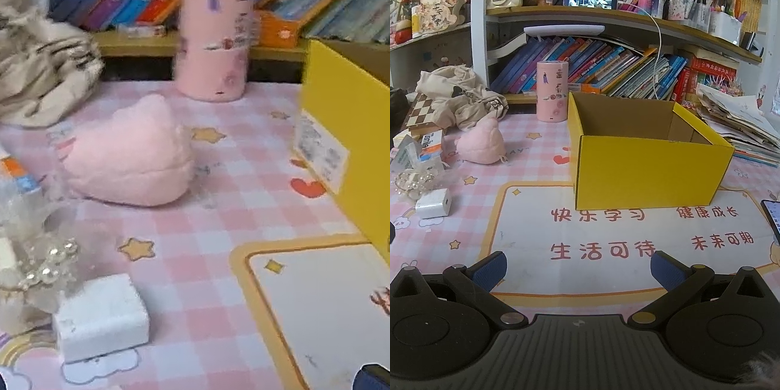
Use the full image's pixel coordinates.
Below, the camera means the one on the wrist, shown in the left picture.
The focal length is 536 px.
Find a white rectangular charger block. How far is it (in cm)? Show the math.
Pixel: (102, 316)
Opposite edges: (53, 329), (145, 306)
Span in the image = sqrt((145 - 53)**2 + (329 - 306)**2) = 95 px
True span ~ 5.4 cm
Distance = focal length * true span / span in the image = 536 * 5.4 / 95 = 30.5 cm
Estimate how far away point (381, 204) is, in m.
0.393
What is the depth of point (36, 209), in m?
0.357
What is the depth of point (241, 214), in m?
0.433
